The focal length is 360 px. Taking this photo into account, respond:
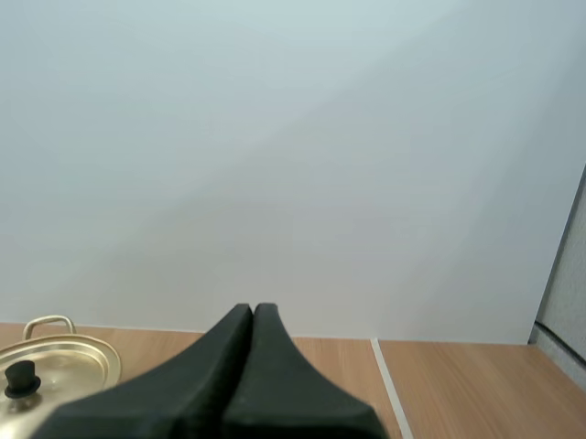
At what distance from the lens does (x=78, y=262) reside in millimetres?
520

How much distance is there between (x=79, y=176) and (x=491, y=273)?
2.008 ft

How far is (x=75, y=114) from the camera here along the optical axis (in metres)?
0.448

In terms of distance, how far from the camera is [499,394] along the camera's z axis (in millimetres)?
473

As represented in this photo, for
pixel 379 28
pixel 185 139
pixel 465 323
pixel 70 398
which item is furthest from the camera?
pixel 465 323

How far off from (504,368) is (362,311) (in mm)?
224

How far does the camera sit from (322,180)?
0.484 metres

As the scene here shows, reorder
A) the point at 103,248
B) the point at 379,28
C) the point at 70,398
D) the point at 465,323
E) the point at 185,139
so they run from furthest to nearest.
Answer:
the point at 465,323 → the point at 103,248 → the point at 185,139 → the point at 379,28 → the point at 70,398

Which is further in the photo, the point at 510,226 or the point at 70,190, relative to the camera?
the point at 510,226

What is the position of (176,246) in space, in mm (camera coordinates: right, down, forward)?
(-175, 34, 514)

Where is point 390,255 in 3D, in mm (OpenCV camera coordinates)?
(138, 49, 525)

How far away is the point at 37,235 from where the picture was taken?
50.4cm

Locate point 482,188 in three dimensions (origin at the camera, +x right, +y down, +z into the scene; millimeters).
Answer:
(258, -48, 492)

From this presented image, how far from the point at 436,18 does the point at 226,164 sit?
1.029 ft

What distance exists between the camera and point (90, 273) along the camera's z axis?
52.6 centimetres

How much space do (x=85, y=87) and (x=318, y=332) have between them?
473 millimetres

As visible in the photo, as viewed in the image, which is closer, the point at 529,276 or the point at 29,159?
the point at 29,159

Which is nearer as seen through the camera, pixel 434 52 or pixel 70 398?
pixel 70 398

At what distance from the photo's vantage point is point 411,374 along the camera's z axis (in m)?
0.501

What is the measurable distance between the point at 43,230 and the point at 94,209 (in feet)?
0.280

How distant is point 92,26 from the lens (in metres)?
0.412

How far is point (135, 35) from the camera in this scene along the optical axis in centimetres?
41.7

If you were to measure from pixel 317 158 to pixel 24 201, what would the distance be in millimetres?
409
